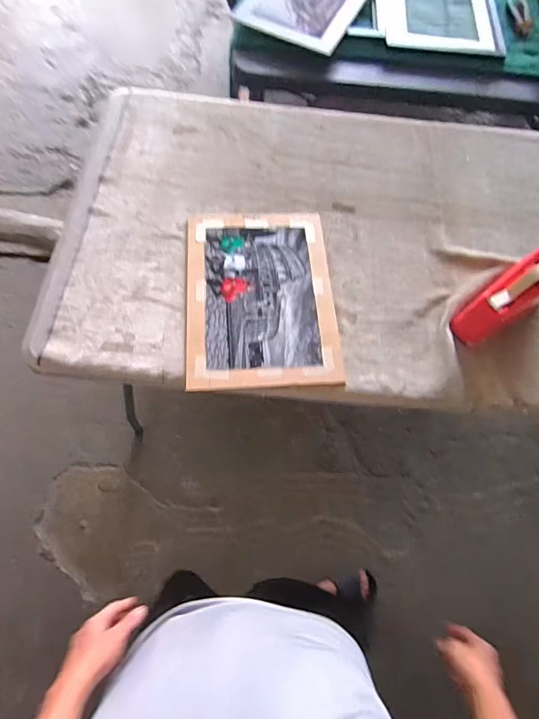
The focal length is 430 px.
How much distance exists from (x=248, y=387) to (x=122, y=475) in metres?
0.86

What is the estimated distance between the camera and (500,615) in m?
1.33

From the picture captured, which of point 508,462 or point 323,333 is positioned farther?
point 508,462

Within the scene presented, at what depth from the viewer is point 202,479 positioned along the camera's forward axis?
1411mm

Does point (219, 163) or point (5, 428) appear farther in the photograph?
point (5, 428)

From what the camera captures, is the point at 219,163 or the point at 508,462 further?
the point at 508,462

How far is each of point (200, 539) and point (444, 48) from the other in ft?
5.15

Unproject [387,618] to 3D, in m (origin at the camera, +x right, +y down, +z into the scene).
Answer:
(0.360, 0.792, 1.316)

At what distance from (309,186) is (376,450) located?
904 mm

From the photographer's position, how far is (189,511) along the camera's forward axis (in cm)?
138.1

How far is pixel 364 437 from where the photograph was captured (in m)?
1.45

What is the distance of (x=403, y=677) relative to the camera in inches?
48.96

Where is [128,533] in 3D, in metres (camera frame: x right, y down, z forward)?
(-0.437, 0.537, 1.335)

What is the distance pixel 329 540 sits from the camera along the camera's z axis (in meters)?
1.40

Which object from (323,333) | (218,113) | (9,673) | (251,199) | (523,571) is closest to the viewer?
(323,333)

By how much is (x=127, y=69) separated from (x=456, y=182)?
6.671ft

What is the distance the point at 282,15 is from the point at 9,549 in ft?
5.55

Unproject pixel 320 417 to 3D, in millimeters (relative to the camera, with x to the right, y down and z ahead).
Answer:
(175, 197, 1467)

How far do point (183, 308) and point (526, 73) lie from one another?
112.4 cm

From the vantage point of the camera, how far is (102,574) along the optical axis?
1281 millimetres

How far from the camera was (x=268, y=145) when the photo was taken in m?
0.95

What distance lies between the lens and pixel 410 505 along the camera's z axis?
4.598ft

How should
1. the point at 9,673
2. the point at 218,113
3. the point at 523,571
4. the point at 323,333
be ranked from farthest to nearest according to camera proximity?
the point at 523,571, the point at 9,673, the point at 218,113, the point at 323,333
